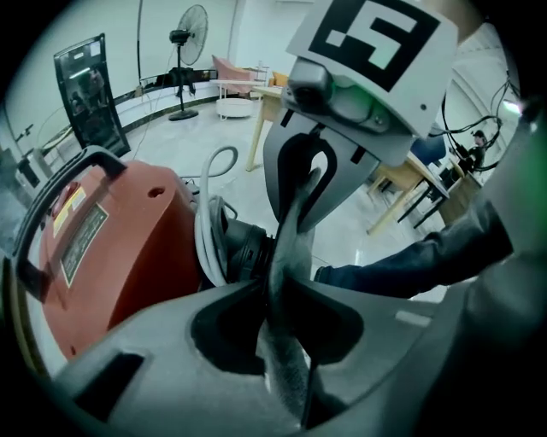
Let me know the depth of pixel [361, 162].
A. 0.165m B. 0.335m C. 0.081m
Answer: C
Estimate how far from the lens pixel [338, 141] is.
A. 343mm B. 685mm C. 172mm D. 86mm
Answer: D
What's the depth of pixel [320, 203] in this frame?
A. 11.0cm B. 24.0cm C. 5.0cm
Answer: A
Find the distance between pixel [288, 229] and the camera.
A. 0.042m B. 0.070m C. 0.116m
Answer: C
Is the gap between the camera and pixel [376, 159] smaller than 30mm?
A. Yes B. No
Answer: B
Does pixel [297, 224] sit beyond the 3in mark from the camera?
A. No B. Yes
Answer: B
